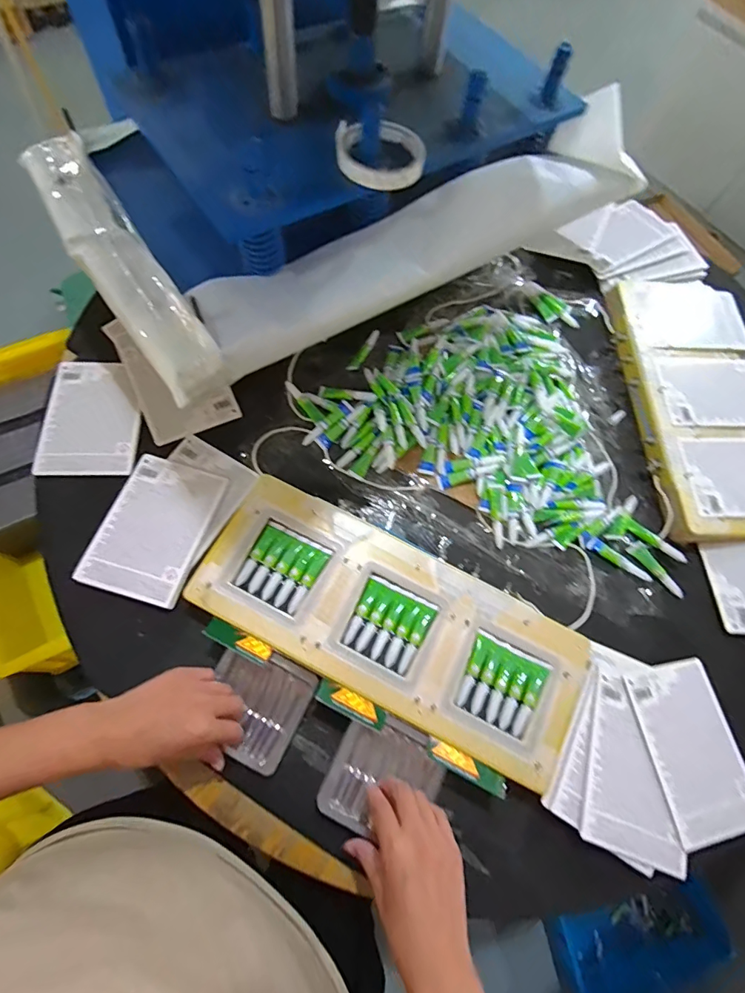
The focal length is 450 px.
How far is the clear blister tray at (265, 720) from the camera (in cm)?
47.5
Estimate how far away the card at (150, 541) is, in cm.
55.1
